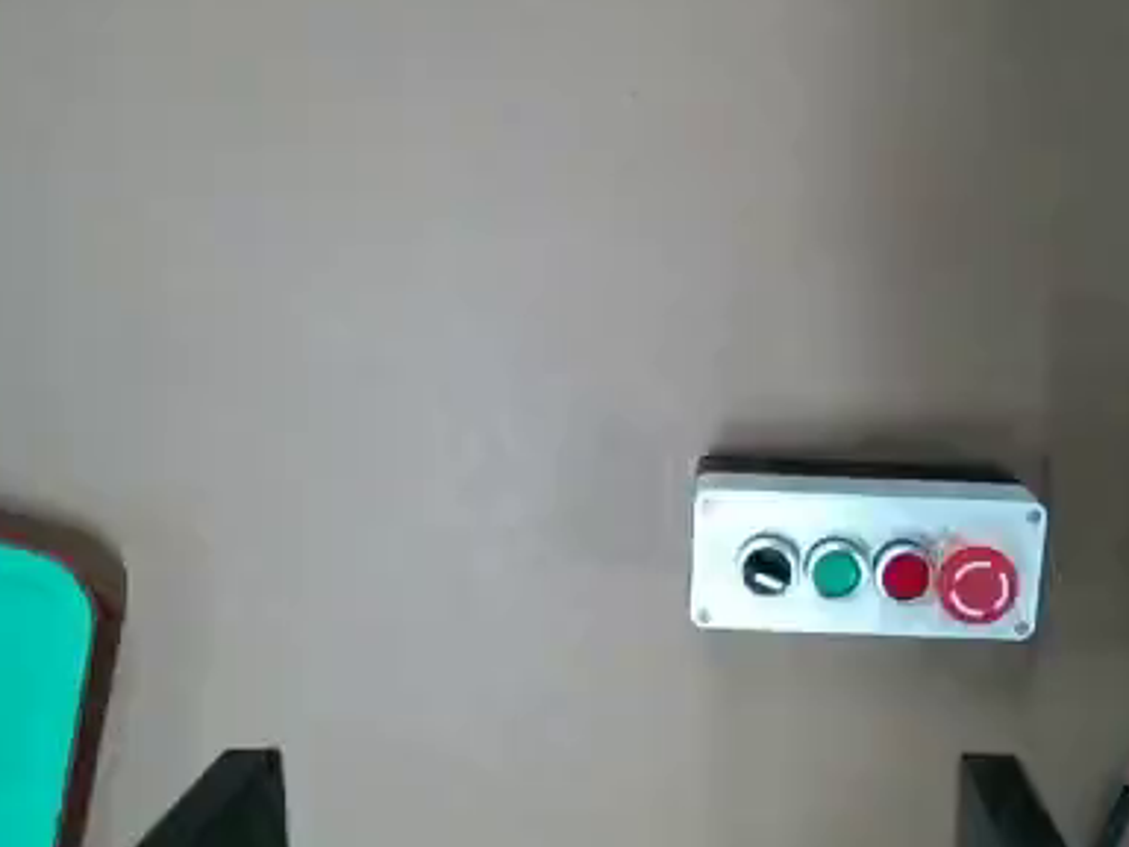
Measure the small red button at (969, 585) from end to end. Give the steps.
Real size ≈ 3.6 cm
Opposite edges: (942, 585), (1018, 585)
Apparent size = 1018 - 942 = 76 px
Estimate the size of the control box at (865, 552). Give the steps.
Real size ≈ 17.0 cm
Opposite edges: (692, 543), (1041, 562)
Apparent size = √((1041 - 692)² + (562 - 543)²) = 350 px
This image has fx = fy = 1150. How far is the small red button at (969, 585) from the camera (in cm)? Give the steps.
Distance from the camera = focal length × real size / apparent size = 1150 × 3.6 / 76 = 54.5 cm
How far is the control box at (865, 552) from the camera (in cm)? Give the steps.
Distance from the camera = focal length × real size / apparent size = 1150 × 17.0 / 350 = 55.9 cm
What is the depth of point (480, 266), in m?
0.596
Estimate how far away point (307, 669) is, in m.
0.642
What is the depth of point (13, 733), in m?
0.641
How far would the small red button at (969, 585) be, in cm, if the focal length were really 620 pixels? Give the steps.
Distance from the camera = focal length × real size / apparent size = 620 × 3.6 / 76 = 29.4 cm
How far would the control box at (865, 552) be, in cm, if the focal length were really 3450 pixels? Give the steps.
Distance from the camera = focal length × real size / apparent size = 3450 × 17.0 / 350 = 167.6 cm
